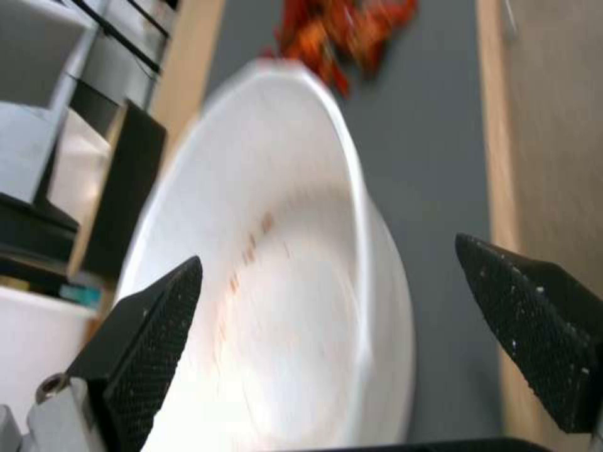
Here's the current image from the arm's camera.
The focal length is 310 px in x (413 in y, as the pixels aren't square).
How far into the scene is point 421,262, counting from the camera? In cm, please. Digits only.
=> 21.6
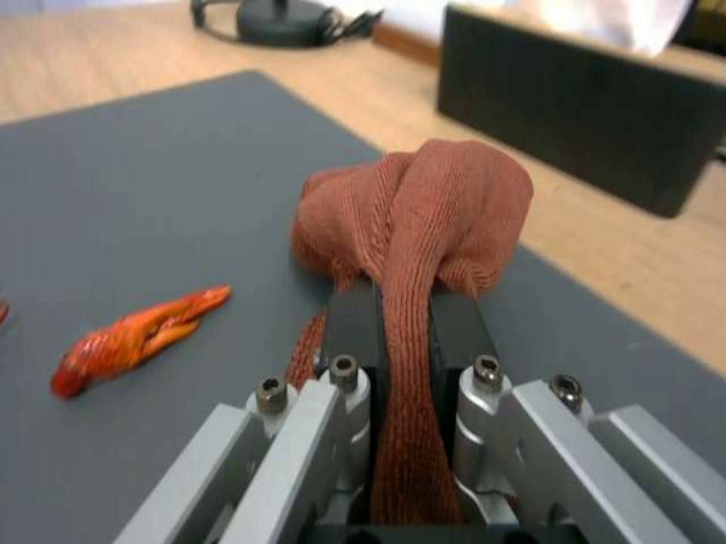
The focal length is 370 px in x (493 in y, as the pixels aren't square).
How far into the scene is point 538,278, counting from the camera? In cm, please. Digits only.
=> 22.3
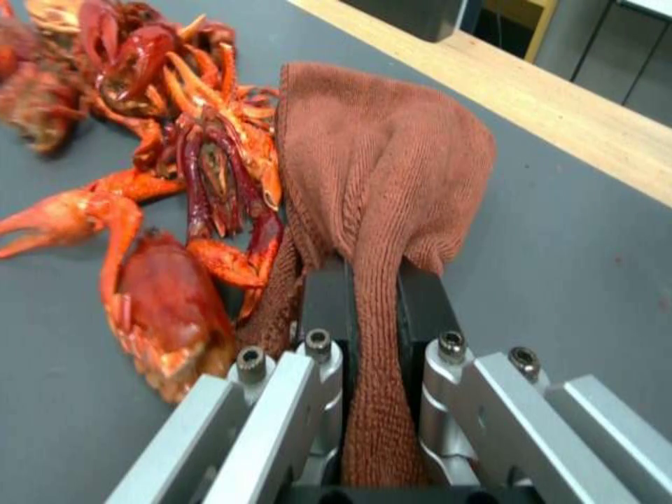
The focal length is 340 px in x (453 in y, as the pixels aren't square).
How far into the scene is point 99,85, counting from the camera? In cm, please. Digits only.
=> 16.3
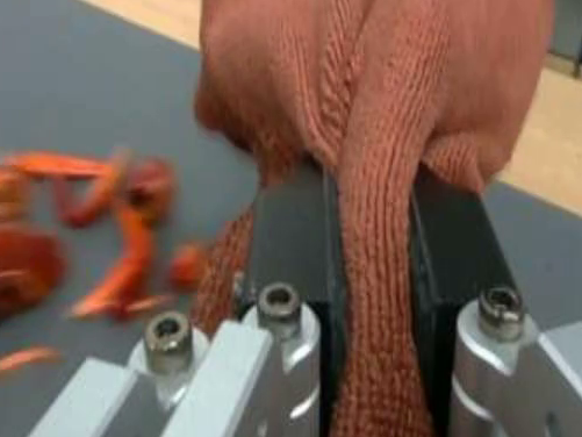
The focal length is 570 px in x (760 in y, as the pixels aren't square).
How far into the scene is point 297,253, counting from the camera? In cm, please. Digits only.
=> 10.4
